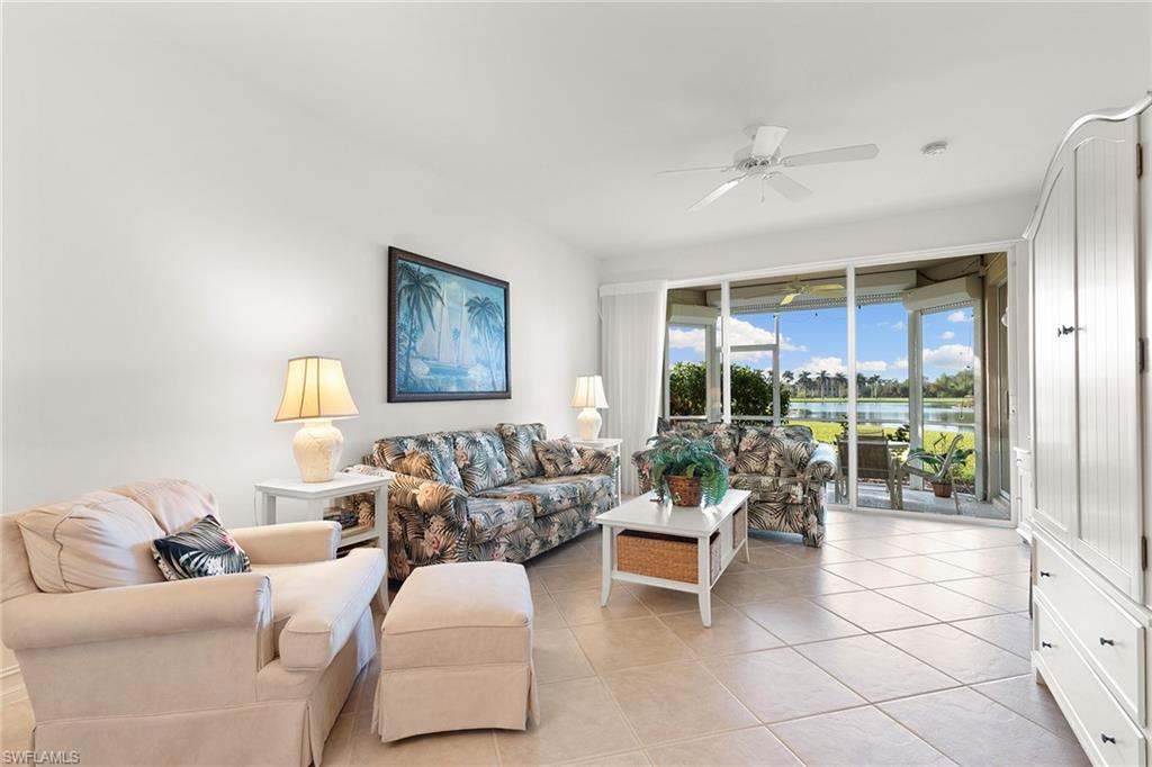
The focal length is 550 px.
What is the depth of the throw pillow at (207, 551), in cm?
183.6
